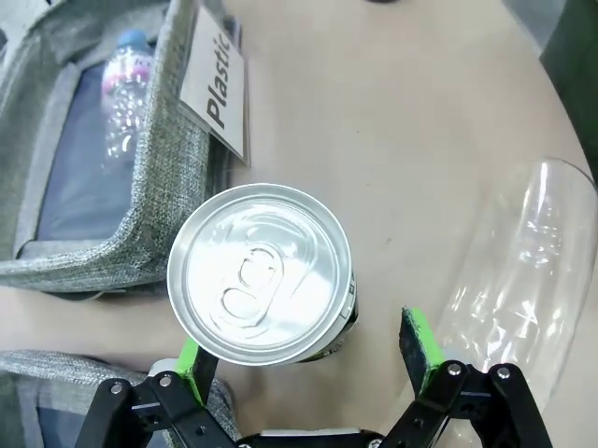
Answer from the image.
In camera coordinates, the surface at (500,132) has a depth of 238 mm.
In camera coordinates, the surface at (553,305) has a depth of 191 mm.
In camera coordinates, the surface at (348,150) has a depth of 246 mm.
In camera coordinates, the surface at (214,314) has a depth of 92 mm.
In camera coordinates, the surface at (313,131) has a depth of 255 mm.
